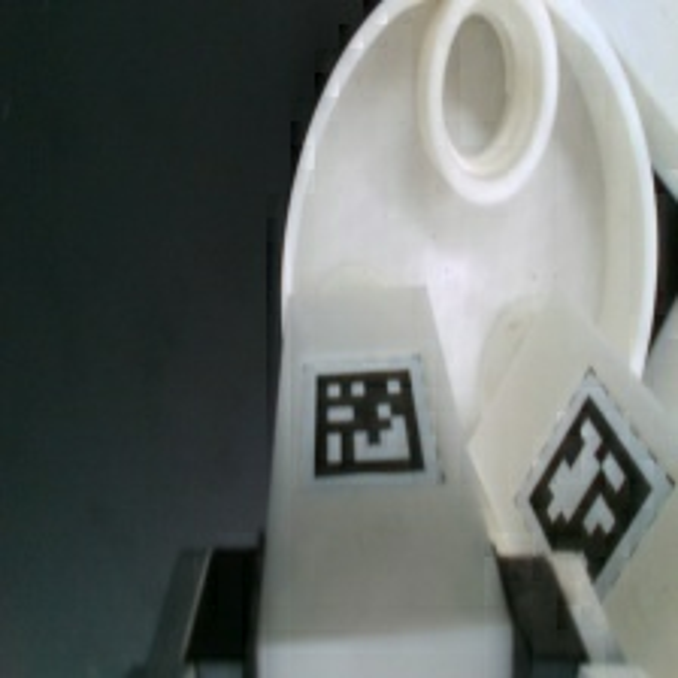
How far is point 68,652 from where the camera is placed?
0.596 feet

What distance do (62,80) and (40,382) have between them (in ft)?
0.19

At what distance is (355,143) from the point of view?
0.486ft

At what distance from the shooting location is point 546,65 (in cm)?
13.3

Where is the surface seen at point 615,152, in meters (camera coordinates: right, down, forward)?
(0.084, -0.031, 0.148)

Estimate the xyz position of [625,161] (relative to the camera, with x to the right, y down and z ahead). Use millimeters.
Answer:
(86, -30, 147)

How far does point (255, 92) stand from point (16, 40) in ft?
0.23

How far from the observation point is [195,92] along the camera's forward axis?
0.478ft

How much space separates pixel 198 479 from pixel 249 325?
3.8 cm

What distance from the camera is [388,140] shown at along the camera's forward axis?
14.9 cm

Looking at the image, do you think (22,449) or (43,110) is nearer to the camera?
(43,110)

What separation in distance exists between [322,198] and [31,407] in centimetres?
10.9

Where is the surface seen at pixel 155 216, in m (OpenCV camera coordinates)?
(-0.060, -0.021, 0.152)

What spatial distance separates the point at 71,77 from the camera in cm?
14.4

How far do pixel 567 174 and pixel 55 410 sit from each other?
0.574 ft

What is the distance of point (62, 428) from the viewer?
6.50 inches

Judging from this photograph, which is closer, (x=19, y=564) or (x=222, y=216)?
(x=222, y=216)

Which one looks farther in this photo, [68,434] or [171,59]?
[68,434]

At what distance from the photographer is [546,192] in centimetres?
15.3

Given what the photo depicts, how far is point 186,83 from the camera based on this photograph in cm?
14.5

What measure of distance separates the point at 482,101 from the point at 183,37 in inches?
3.59
